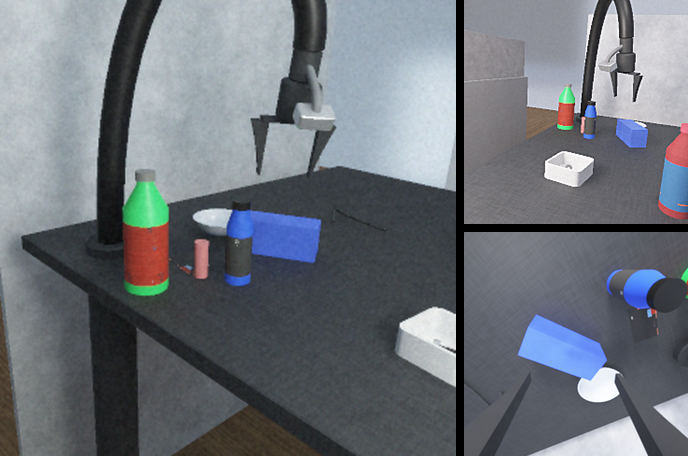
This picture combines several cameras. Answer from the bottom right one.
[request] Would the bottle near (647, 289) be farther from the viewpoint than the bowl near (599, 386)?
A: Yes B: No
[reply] B
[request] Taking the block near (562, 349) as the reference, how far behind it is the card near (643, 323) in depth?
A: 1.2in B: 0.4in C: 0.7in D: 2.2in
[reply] D
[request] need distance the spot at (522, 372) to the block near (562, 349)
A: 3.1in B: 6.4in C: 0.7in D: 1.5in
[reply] B
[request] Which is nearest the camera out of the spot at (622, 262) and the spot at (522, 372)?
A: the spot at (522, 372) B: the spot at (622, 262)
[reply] B
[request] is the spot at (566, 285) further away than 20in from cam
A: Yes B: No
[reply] B
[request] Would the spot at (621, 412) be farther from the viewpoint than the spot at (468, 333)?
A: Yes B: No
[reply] A
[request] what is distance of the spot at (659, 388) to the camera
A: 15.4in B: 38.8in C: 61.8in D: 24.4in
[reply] A
